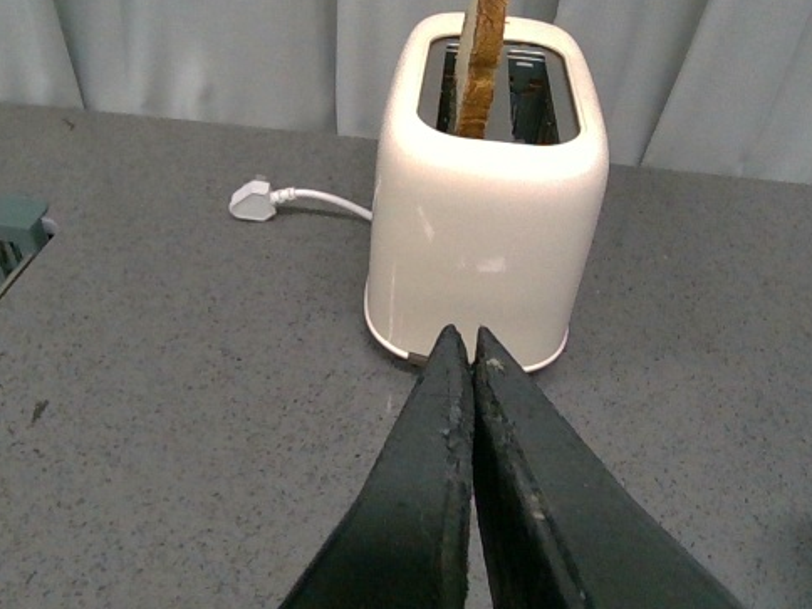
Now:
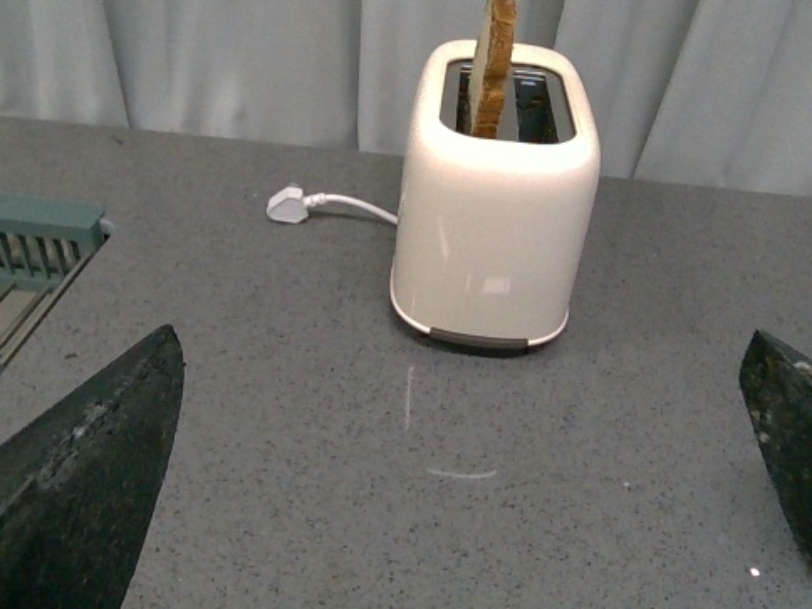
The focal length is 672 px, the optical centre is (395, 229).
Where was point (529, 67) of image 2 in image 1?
[525, 46]
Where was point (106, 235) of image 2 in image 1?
[49, 235]
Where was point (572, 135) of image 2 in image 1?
[575, 131]
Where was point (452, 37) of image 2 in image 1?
[436, 12]
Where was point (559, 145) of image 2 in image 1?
[559, 145]
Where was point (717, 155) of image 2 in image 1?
[735, 141]
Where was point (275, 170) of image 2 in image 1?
[243, 157]
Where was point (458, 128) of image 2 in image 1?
[441, 122]
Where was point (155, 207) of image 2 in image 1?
[105, 202]
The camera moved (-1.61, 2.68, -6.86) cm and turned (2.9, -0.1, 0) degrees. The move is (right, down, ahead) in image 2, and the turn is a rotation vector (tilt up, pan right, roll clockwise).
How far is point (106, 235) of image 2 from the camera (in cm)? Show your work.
Match in image 1: (49, 235)
Lens distortion: small
Corrected for the turn = (49, 235) rotated by (-2.9, 0.1, 0) degrees = (50, 269)
Disparity in x = 50 − 106 = -56 px
Pixels from centre = 50 − 395 = -345 px
Depth = (focal length × move right − pixels from centre × move ahead) ÷ disparity = (672 × (-1.61) − (-345) × (-6.86)) ÷ (-56) = (-1081.92 − 2366.7) ÷ (-56) = -3448.62 ÷ (-56) = 61.6 cm
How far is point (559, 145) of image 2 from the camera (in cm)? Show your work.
Match in image 1: (559, 145)
Lens distortion: small
Corrected for the turn = (559, 145) rotated by (-2.9, 0.1, 0) degrees = (559, 179)
Disparity in y = 179 − 145 = 34 px
Pixels from centre = 179 − 229 = -50 px
Depth = (focal length × move down − pixels from centre × move ahead) ÷ disparity = (672 × 2.68 − (-50) × (-6.86)) ÷ 34 = (1800.96 − 343) ÷ 34 = 1457.96 ÷ 34 = 42.9 cm
